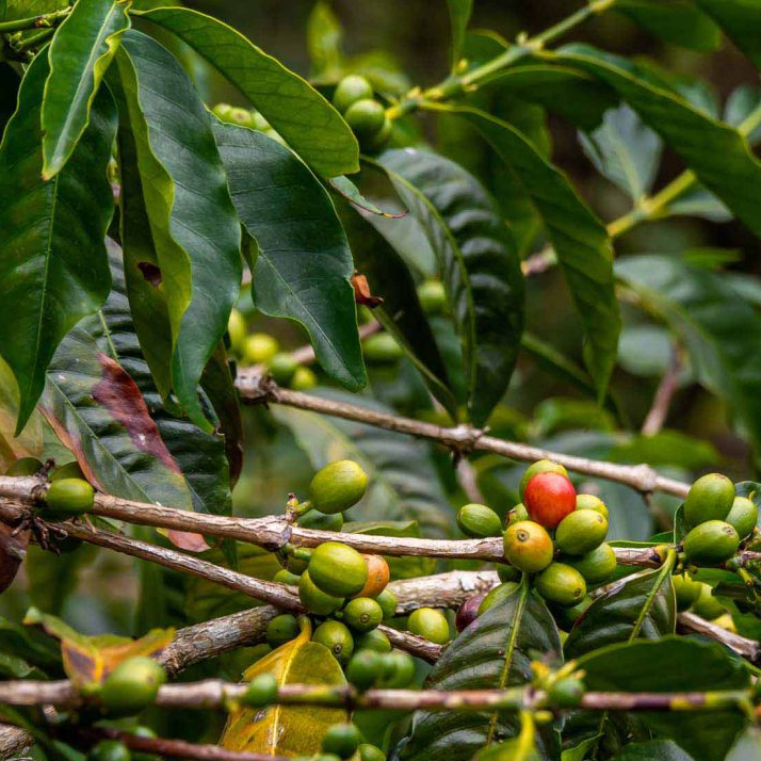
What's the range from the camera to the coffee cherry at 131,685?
298 mm
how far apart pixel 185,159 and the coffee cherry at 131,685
132 mm
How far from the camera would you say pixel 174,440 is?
400 mm
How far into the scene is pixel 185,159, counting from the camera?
353 mm
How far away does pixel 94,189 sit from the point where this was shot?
353 mm
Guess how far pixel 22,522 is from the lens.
356 mm
